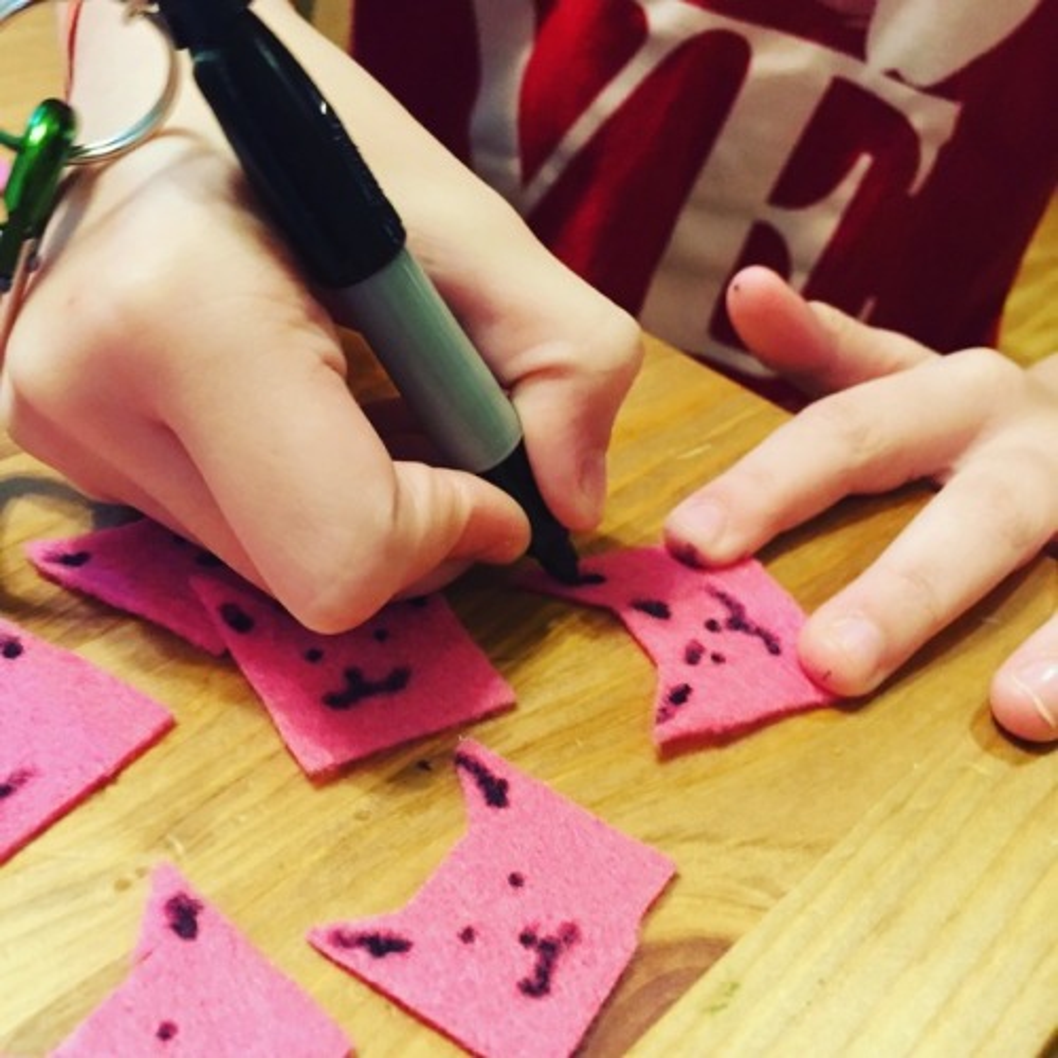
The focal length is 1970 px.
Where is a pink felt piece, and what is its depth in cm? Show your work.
Position in the image: (356, 673)
Edge pixels: (229, 648), (513, 699)
Size in pixels = √((513 − 229)² + (699 − 648)²) = 289 px
Physical size ≈ 4.2 cm
Distance = focal length × physical size ÷ size in pixels = 1970 × 4.2 ÷ 289 = 28.6 cm
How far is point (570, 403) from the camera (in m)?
0.297
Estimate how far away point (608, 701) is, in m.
0.291
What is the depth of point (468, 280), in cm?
29.6
